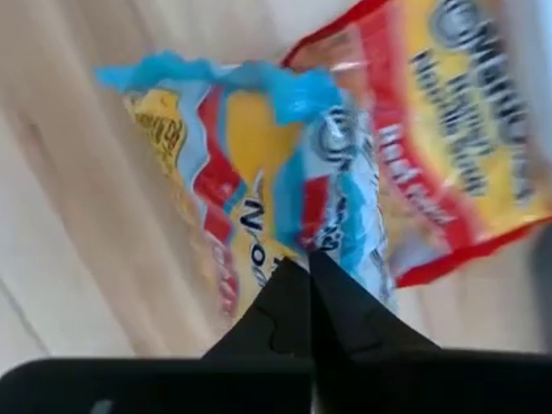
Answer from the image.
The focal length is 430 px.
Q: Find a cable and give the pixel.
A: not found
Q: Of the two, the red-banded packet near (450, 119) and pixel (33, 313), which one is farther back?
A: pixel (33, 313)
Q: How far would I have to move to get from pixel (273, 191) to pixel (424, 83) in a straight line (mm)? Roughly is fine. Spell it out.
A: ninety-seven millimetres
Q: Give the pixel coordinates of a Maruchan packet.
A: (253, 198)
